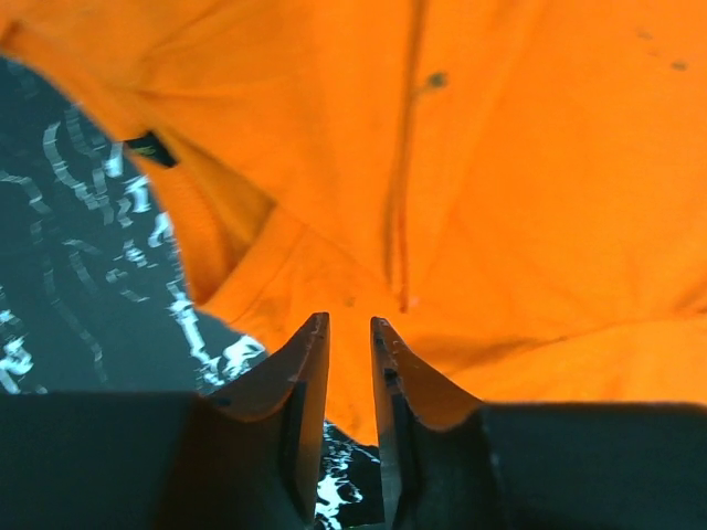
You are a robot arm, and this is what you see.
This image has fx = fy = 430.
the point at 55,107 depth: 0.19 meters
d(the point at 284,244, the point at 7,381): 0.20 meters
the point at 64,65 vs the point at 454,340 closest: The point at 64,65
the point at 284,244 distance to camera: 0.20 meters
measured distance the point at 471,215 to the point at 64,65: 0.19 meters
